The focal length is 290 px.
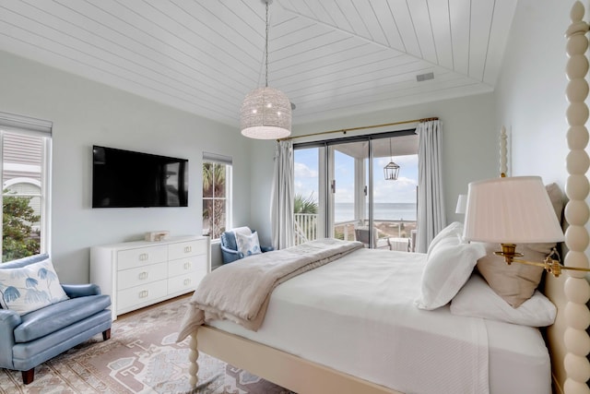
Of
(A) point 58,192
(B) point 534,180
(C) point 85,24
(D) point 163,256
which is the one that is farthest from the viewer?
(D) point 163,256

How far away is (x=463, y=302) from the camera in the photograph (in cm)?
137

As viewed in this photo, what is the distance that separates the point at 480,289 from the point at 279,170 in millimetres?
4125

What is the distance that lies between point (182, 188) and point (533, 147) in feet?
13.1

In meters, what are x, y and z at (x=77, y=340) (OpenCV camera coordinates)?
(-1.79, 1.19, 2.37)

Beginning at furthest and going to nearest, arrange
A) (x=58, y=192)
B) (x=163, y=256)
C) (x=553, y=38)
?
(x=163, y=256)
(x=58, y=192)
(x=553, y=38)

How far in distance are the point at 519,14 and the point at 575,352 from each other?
2260 mm

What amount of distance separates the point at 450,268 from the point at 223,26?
2.81 metres

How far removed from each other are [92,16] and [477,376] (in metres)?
3.57

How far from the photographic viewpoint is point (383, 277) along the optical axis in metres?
2.02

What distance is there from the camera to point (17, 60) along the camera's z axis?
2748 mm

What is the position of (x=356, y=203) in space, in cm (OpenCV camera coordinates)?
(103, 11, 481)

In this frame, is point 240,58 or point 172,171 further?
point 172,171

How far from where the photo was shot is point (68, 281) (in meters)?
3.12

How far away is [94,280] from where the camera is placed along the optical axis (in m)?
3.24

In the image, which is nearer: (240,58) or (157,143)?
(240,58)

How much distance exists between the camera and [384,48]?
9.73 ft

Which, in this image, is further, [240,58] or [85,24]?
[240,58]

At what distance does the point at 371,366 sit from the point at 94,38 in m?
3.45

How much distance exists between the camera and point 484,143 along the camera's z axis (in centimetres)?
368

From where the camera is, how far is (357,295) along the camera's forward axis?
1.62 meters

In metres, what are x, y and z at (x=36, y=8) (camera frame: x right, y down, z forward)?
(-2.06, -1.50, 2.29)

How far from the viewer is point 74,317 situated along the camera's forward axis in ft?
7.65
